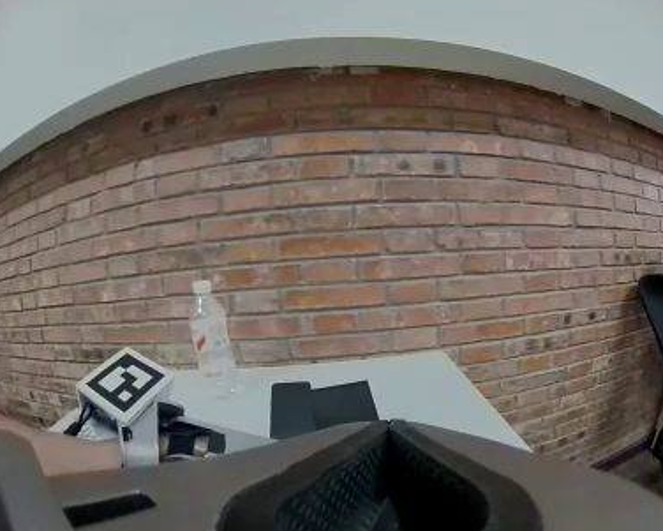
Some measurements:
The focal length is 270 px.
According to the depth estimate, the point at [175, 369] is 65.7cm from the camera.
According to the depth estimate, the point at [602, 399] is 57.3cm from the camera.
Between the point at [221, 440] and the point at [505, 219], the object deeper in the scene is the point at [505, 219].
